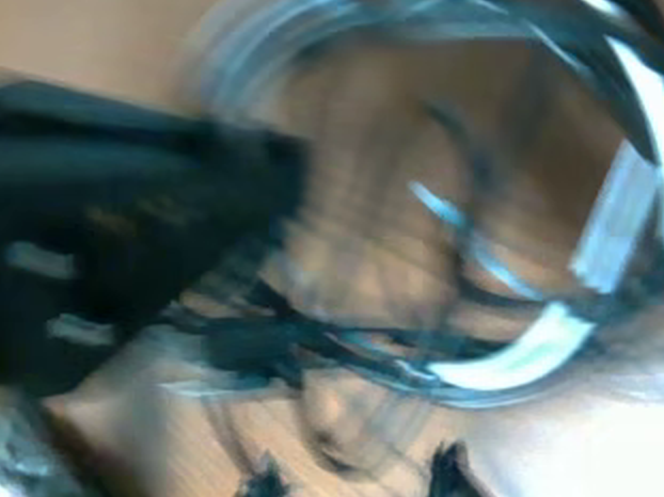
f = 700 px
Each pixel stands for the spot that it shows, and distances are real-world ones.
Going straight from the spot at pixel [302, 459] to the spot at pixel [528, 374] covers 0.133 m.
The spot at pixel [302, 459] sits 0.330 m from the camera.
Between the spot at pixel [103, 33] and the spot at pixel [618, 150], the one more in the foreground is the spot at pixel [618, 150].
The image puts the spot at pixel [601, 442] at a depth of 0.221 m.
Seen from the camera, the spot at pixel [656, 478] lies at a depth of 0.207 m.
